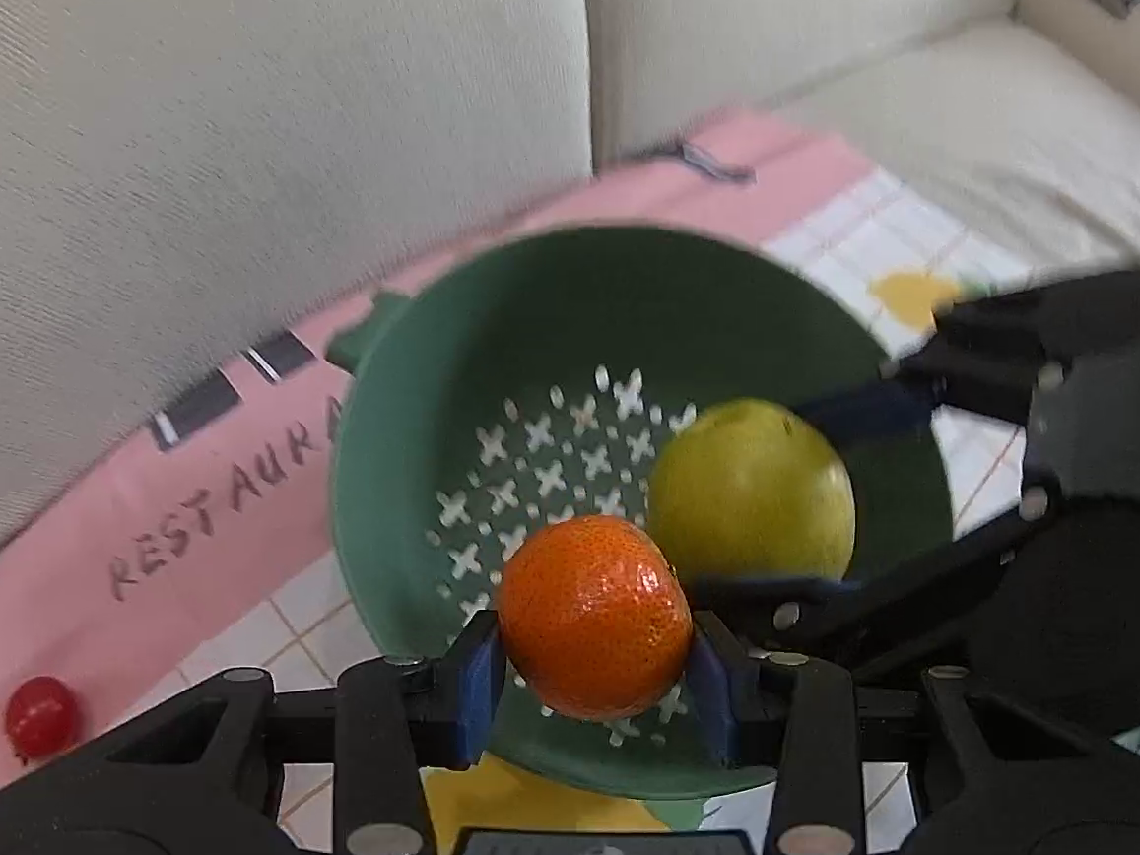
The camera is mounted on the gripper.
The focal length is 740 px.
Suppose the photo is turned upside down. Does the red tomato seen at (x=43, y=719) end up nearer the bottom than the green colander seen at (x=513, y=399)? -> no
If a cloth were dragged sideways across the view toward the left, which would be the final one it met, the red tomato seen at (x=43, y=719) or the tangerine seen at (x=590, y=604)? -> the red tomato
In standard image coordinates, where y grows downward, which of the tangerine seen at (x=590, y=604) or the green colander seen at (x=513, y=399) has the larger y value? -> the tangerine
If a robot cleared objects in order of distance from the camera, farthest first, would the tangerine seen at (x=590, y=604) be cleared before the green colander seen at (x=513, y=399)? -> no
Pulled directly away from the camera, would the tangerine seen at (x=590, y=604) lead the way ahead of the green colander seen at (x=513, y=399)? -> no
